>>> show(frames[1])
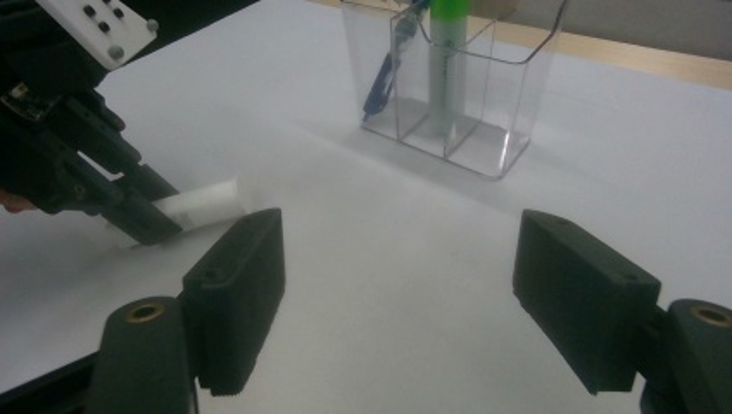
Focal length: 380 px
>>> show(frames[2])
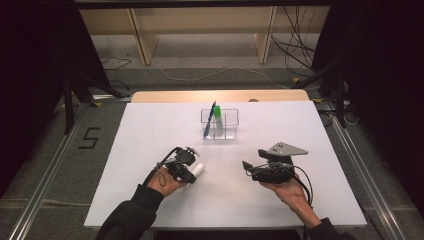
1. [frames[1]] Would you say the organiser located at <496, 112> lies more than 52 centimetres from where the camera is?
no
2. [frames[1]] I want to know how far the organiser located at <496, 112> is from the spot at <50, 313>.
29.3 centimetres
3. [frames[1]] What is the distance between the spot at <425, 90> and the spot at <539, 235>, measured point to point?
17.5 centimetres
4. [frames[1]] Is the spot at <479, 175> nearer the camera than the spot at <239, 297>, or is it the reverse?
the spot at <239, 297>
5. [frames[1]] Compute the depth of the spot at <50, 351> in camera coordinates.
20.8 centimetres
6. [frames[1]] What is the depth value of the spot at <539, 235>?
9.0 centimetres
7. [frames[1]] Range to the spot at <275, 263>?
8.9 centimetres
